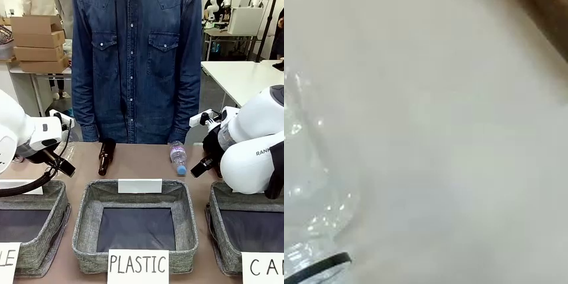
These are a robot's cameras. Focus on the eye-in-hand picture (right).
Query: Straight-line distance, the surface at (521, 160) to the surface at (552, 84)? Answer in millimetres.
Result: about 44mm
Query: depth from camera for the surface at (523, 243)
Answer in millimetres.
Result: about 231mm
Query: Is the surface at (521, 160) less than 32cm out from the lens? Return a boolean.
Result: true
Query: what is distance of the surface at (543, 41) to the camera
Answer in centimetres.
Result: about 25.0cm
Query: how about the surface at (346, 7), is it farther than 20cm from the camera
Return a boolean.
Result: true
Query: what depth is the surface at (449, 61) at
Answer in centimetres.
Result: about 25.4cm
